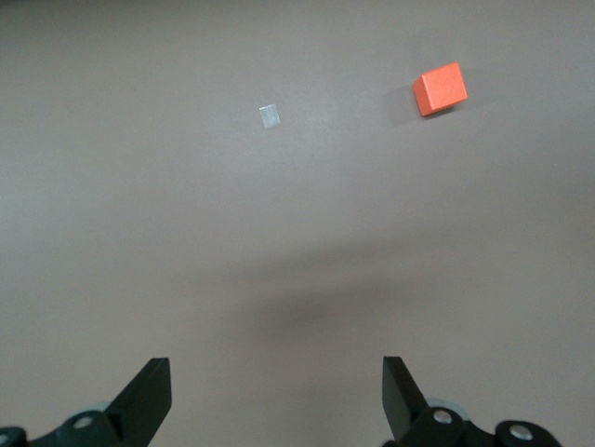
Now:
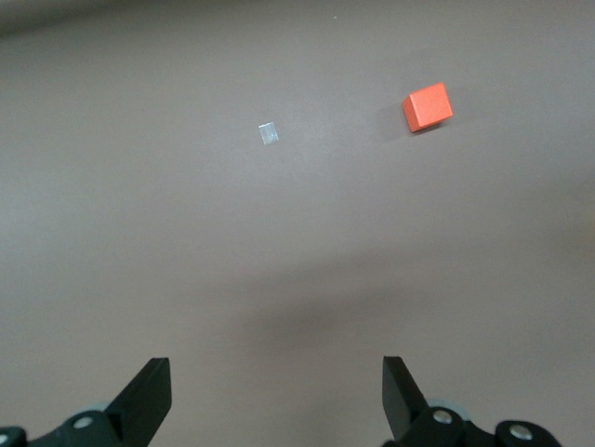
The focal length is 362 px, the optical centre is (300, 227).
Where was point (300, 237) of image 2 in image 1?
[303, 226]
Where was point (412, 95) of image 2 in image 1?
[424, 76]
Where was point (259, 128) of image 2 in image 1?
[260, 110]
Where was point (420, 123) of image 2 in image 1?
[432, 106]
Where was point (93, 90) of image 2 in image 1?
[82, 68]
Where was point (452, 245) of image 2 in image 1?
[462, 236]
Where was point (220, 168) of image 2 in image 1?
[218, 152]
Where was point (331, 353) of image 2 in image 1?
[333, 348]
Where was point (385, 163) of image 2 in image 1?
[393, 149]
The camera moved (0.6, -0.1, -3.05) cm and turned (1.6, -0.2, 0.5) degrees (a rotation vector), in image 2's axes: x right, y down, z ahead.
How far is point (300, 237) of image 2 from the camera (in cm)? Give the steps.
Match in image 1: (303, 226)
Lens distortion: small
With the camera's turn undone = (303, 226) rotated by (-1.6, 0.2, -0.5) degrees = (304, 236)
Disparity in x = 304 - 300 = 4 px, too small to triangulate
Depth by eye ≈ 57.9 cm
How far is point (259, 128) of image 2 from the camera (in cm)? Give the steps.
Match in image 1: (260, 110)
Lens distortion: small
With the camera's turn undone = (260, 110) rotated by (-1.6, 0.2, -0.5) degrees = (261, 121)
Disparity in y = 121 - 128 = -7 px, too small to triangulate
Depth by eye ≈ 56.5 cm
